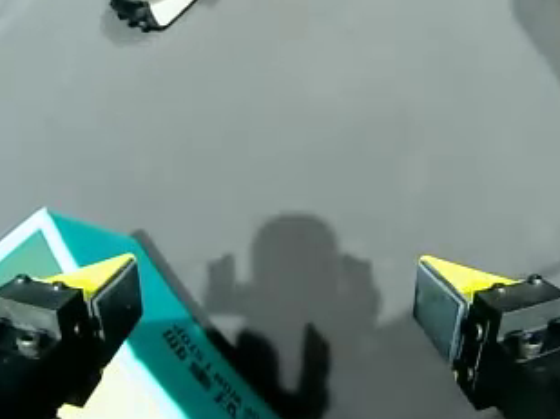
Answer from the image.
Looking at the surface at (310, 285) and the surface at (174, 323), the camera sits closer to the surface at (174, 323).
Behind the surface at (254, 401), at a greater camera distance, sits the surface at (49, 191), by 2in.
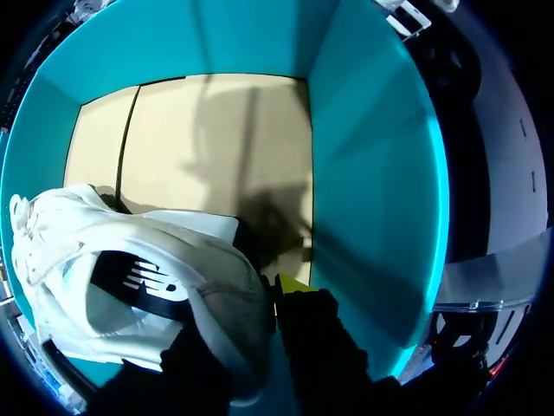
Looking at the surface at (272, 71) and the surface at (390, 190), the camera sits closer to the surface at (390, 190).
